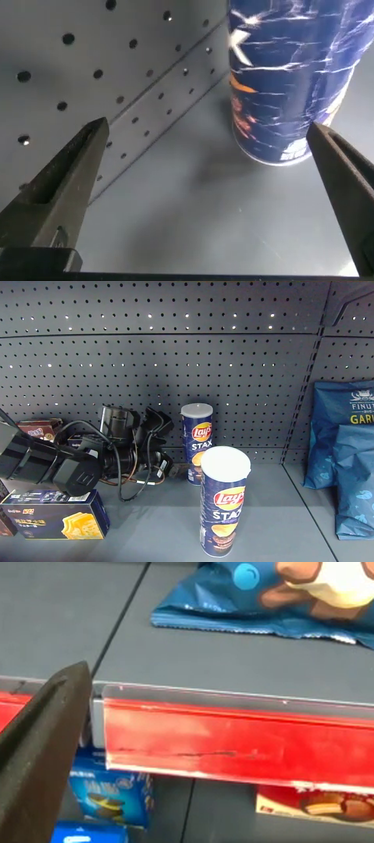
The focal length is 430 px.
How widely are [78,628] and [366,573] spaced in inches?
6.99

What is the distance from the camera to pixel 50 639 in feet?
0.903

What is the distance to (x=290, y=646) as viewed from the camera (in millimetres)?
255

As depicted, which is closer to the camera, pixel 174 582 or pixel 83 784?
pixel 174 582

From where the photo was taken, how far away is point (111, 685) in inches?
9.54

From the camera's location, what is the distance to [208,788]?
672mm

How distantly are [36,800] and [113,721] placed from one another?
15.9 cm

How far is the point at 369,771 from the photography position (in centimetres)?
23.0

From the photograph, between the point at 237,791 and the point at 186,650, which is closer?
the point at 186,650

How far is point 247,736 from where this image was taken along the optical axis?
0.233 m

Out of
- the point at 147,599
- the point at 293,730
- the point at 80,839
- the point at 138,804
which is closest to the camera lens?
the point at 293,730

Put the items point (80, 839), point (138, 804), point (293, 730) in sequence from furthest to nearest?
point (138, 804), point (80, 839), point (293, 730)

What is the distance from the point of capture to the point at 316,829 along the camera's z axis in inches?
24.42

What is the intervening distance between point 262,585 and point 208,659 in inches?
2.09

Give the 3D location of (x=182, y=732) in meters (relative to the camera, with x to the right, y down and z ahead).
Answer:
(-0.002, 0.017, 0.241)

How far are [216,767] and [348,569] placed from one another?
132 mm

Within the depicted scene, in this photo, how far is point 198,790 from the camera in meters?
0.673

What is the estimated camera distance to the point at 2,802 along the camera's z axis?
0.078 m

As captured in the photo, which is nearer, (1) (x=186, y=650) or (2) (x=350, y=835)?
(1) (x=186, y=650)

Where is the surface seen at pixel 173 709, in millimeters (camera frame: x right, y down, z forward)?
(-7, 3, 235)

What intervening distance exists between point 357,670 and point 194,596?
0.110 m

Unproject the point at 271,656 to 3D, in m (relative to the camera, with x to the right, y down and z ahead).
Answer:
(0.051, -0.027, 0.250)

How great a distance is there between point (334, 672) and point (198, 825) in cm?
45.0
